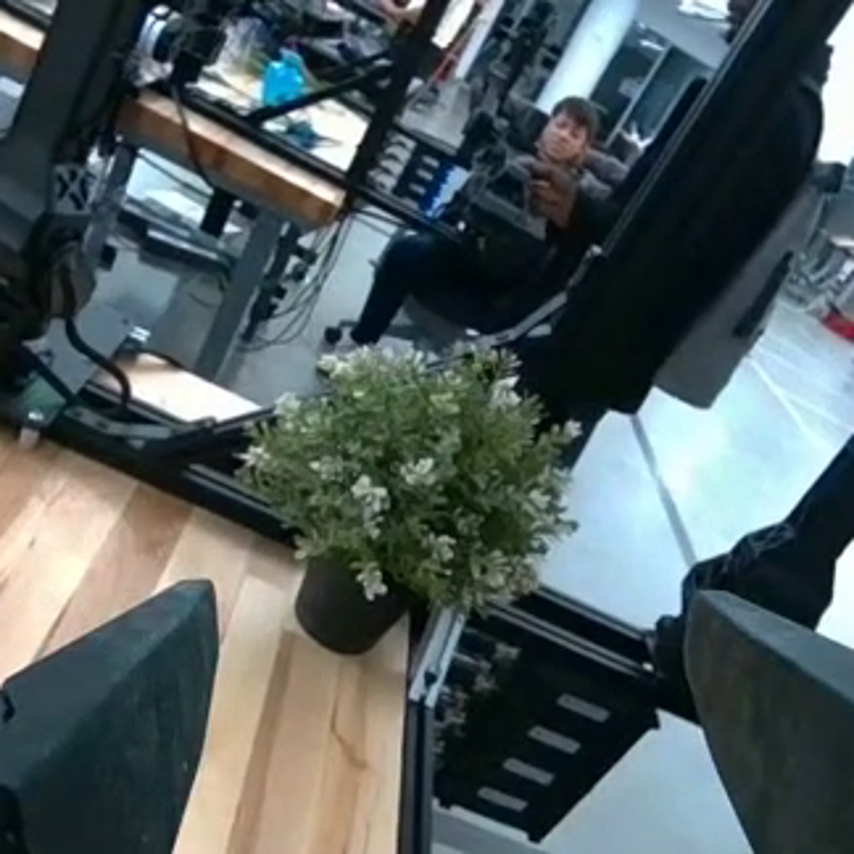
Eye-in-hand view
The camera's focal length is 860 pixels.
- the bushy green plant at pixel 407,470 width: 195 millimetres
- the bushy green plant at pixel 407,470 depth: 470 millimetres
